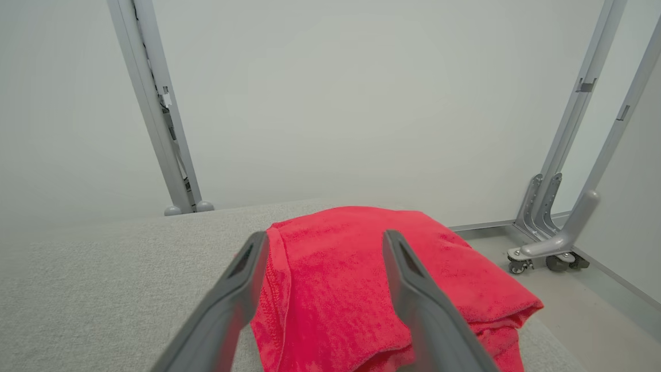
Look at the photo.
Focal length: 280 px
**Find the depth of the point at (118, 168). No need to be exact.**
60 cm

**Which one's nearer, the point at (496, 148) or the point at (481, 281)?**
The point at (481, 281)

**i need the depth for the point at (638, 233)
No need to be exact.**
62 cm

